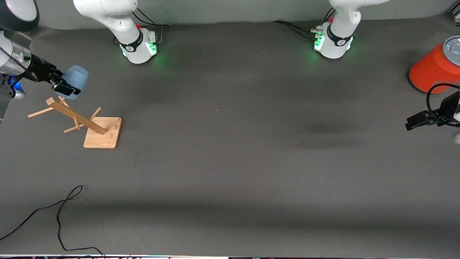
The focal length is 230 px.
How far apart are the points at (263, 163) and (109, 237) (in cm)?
71.8
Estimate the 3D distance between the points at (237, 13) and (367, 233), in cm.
121.8
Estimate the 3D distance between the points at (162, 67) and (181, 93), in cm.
18.8
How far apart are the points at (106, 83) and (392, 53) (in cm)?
151.1
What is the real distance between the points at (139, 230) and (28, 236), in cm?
47.4
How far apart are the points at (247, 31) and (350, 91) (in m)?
0.632
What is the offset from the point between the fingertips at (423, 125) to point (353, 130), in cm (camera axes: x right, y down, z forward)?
-0.2, 1.4, 39.2
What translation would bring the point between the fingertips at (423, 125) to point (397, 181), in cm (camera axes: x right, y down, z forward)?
13.8, 23.3, 30.1
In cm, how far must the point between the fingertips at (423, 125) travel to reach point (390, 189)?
40.6
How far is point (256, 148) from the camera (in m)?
1.076
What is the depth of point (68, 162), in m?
1.090
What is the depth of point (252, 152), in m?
1.070
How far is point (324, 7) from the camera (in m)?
1.253
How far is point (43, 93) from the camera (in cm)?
123.1
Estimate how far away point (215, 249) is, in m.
0.941
